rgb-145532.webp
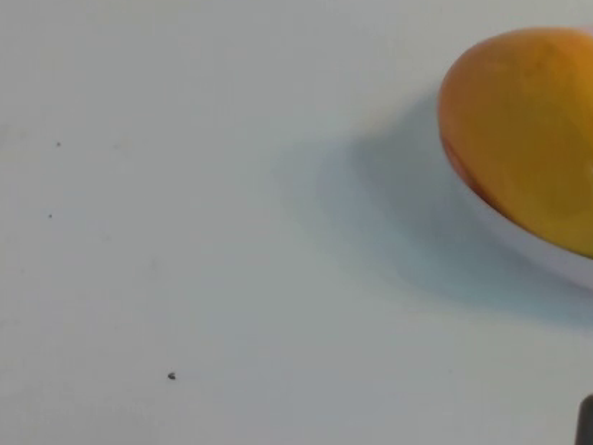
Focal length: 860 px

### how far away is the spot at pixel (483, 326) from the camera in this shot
11.6 inches

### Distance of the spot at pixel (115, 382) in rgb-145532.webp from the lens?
11.1 inches

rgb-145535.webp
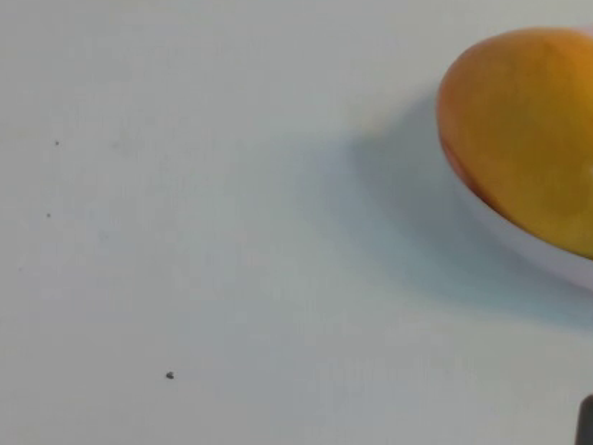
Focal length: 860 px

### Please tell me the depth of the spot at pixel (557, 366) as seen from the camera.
11.0 inches

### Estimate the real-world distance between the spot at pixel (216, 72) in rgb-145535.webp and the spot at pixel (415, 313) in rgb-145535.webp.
7.4 inches

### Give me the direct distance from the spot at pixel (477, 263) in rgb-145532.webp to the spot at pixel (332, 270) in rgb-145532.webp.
2.1 inches

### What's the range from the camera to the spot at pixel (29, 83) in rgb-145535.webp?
16.8 inches

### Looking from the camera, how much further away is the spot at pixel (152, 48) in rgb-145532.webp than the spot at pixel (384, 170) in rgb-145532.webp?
3.5 inches

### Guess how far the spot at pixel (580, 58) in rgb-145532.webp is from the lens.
11.7 inches

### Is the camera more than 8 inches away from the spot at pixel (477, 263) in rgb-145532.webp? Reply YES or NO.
YES

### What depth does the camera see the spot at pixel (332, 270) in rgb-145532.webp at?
12.6 inches

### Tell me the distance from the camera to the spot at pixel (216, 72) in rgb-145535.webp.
17.1 inches

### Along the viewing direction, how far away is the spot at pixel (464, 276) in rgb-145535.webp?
12.4 inches

